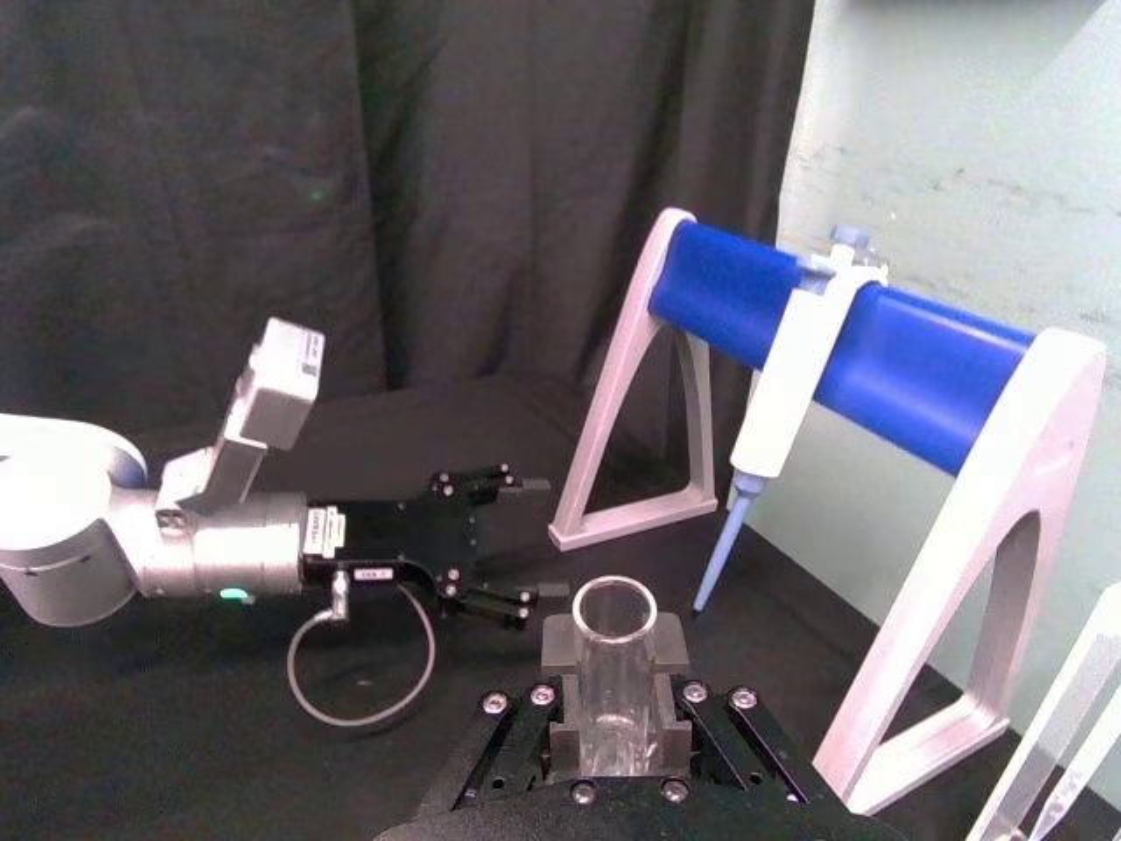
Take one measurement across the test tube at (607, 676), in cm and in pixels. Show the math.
Real size ≈ 1.5 cm
Endpoints: (578, 676), (652, 676)
Size in pixels = 652 - 578 = 74 px
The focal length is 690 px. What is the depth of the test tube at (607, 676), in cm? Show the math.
Depth = focal length * real size / size in pixels = 690 * 1.5 / 74 = 14.0 cm
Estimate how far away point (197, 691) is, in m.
0.43
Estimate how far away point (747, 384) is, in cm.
92.7
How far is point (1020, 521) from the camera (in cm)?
33.3
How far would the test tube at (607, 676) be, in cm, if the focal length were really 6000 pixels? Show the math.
Depth = focal length * real size / size in pixels = 6000 * 1.5 / 74 = 121.6 cm
